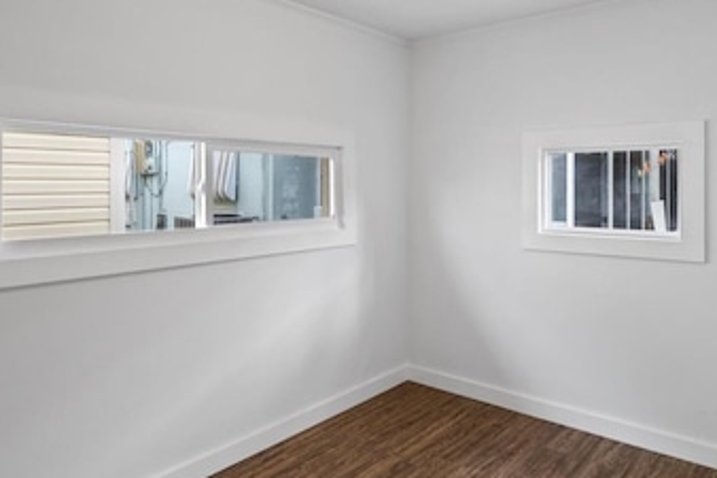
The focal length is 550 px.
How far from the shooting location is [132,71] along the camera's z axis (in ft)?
8.17

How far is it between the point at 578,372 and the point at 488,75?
197 centimetres

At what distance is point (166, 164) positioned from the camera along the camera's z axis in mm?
2898

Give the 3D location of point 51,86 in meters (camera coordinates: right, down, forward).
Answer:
(-1.24, -0.64, 2.26)

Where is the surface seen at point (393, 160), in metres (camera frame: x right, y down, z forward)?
(0.27, -0.60, 3.96)

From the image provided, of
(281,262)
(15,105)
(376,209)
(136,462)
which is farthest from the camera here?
(376,209)

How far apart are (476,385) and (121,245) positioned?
247cm

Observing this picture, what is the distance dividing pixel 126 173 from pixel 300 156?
1.02m

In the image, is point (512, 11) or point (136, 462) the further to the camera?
point (512, 11)

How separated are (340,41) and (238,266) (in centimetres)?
158

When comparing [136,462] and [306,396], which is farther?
[306,396]

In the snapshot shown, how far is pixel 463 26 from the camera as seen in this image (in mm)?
3588

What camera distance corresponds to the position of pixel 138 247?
259cm

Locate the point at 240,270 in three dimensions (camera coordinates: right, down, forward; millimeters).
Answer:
(-620, 149, 3024)

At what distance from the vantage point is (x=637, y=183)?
311cm

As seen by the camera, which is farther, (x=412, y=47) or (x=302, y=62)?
(x=412, y=47)

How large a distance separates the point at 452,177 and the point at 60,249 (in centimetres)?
245

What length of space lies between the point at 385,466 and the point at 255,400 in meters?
0.78

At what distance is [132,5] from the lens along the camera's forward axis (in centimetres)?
246

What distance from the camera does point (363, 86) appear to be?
144 inches

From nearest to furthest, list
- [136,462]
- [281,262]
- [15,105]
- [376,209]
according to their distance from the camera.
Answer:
[15,105], [136,462], [281,262], [376,209]

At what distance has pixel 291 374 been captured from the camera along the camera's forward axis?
335cm

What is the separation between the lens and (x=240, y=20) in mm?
2888
